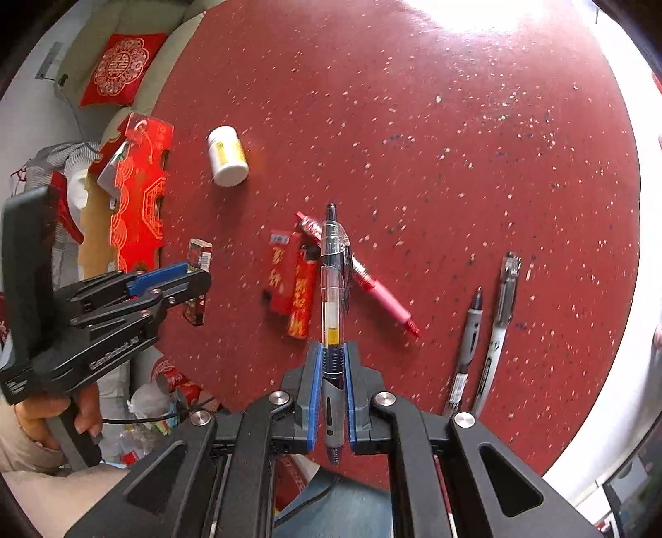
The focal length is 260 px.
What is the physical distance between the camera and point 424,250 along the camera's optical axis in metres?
0.173

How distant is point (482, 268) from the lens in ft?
0.515

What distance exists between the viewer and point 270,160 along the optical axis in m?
0.220

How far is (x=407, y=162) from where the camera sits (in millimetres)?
172

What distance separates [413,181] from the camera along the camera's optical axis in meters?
0.172

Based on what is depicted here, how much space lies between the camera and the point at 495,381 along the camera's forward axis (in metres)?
0.155

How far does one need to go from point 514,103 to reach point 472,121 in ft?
0.156

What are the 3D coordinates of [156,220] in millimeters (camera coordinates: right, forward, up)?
(-248, 291, 87)

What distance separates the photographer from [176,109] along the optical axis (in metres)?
0.293

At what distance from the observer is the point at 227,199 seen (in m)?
0.245

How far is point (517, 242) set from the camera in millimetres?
144

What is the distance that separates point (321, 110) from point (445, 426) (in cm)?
24.5

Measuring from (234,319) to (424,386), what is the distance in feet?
0.629

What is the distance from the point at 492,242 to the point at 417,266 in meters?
0.059

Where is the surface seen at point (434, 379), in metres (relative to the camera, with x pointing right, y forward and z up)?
(0.078, 0.175, -0.074)

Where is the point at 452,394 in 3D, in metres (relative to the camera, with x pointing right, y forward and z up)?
(0.091, 0.167, -0.085)

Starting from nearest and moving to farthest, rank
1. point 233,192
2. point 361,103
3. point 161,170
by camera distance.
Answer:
point 361,103
point 233,192
point 161,170

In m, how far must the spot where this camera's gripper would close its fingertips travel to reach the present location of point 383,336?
0.071

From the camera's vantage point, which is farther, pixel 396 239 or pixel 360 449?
pixel 396 239

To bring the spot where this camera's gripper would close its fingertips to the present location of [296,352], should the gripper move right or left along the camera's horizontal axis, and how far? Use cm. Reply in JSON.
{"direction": "left", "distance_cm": 3.3}

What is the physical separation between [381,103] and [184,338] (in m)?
0.348

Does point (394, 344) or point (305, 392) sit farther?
point (394, 344)

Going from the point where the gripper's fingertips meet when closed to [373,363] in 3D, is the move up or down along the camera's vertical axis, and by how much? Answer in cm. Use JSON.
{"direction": "down", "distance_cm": 2.8}

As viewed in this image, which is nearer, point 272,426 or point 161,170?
point 272,426

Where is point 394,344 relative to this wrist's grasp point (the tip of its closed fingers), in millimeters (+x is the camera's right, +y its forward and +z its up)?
(46, 57, -11)

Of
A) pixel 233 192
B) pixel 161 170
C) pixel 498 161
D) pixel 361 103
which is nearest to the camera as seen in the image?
pixel 498 161

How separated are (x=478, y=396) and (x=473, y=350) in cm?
4.0
